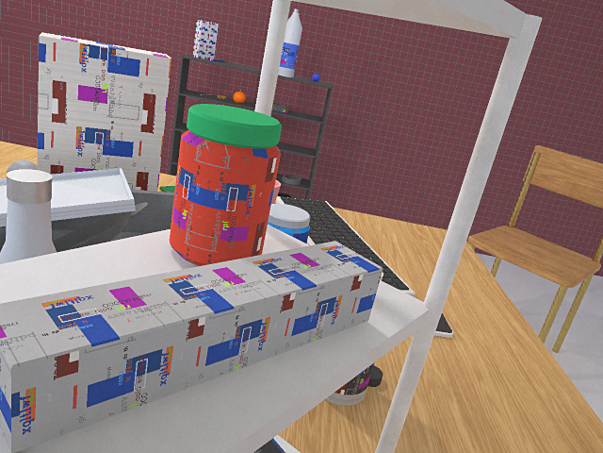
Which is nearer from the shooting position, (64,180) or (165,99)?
(64,180)

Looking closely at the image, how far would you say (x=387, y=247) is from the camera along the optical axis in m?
1.039

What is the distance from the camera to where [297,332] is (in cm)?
27.2

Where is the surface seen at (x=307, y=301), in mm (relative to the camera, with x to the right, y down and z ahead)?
(3, 40, 268)

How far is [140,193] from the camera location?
83.5 centimetres

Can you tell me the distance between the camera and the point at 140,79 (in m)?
0.820

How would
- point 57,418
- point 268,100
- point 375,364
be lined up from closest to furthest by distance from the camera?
point 57,418, point 268,100, point 375,364

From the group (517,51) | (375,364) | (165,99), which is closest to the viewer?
(517,51)

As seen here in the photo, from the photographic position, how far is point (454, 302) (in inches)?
33.88

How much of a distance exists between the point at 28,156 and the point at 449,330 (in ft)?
3.148

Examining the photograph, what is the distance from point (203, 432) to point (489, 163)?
22.8 centimetres

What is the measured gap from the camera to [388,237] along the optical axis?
1.099 m

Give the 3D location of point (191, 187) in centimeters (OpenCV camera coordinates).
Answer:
(-7.1, -2.5, 32.5)

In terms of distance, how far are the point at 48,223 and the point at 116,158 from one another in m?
0.495

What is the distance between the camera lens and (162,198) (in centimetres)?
85.2

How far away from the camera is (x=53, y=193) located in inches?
25.05

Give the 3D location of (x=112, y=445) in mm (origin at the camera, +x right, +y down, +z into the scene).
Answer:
(-73, 84, 194)

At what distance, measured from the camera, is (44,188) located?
1.225ft

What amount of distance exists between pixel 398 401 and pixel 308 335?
5.62 inches

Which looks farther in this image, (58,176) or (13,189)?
(58,176)

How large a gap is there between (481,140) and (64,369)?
0.259 meters

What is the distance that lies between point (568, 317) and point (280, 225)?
6.385 ft
